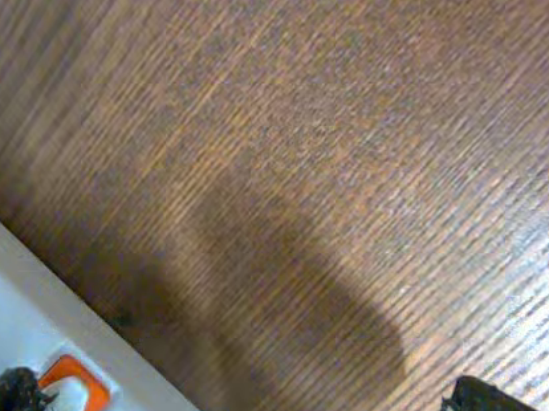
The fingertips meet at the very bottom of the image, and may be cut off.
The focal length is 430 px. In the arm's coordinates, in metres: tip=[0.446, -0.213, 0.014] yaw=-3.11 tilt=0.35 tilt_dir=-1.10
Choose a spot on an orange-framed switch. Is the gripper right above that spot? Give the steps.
Orange-framed switch: at (80, 389)
Where the gripper would land: (258, 357)
Error right in the picture: about -0.039 m
Error up in the picture: about -0.002 m
Picture right, in the arm's axes = (cos(yaw), sin(yaw)) = (cos(-3.11), sin(-3.11)) = (-1.000, -0.032)
Picture up, in the arm's axes = (-sin(yaw), cos(yaw)) = (0.032, -1.000)
Move = error right * picture right + error up * picture up = -0.039 * (-1.000, -0.032) + (-0.002) * (0.032, -1.000) = (0.039, 0.003) m
Target = tip + move = (0.446, -0.213) + (0.039, 0.003) = (0.485, -0.210) m
Distance to move = sqrt(0.039^2 + 0.003^2) = 0.039 m
Lined up (within 0.02 m)? 0.039 >= 0.02, so no
